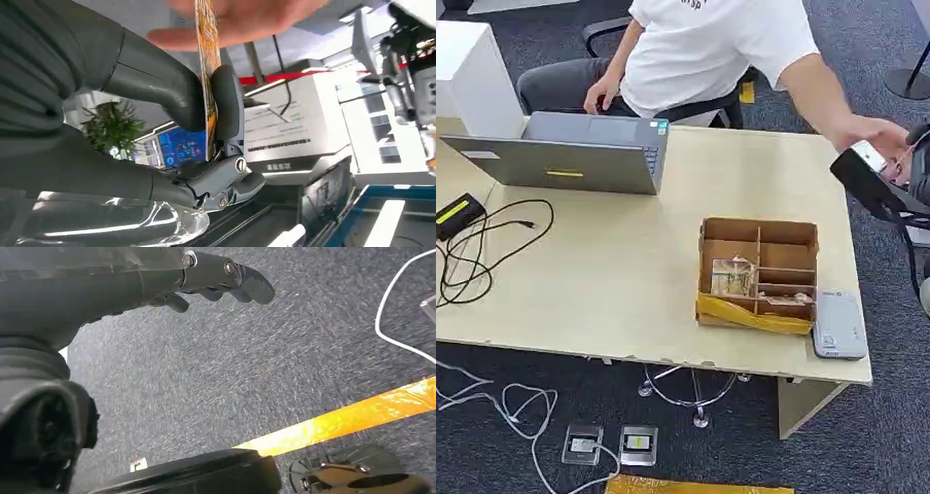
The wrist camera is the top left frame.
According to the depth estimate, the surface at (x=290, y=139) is 18 feet from the camera.
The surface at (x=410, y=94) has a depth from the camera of 5 feet.
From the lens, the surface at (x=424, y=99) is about 4 feet away.
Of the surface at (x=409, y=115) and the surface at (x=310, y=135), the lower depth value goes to the surface at (x=409, y=115).
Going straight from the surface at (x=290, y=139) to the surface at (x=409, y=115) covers 13 feet.
